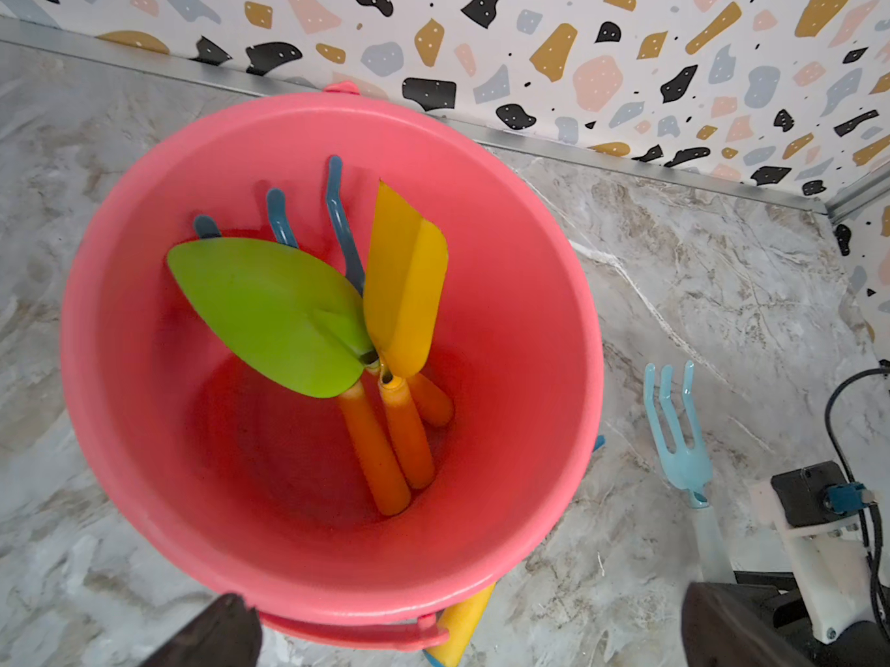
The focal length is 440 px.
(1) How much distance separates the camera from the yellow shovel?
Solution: 8 in
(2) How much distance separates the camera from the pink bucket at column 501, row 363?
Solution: 11 in
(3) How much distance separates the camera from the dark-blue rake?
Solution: 9 in
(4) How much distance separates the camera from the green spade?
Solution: 8 in
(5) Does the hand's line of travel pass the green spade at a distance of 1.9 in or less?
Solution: No
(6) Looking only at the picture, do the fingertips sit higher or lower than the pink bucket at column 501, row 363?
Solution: Lower
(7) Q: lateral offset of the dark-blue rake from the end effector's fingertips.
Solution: 3 in to the left
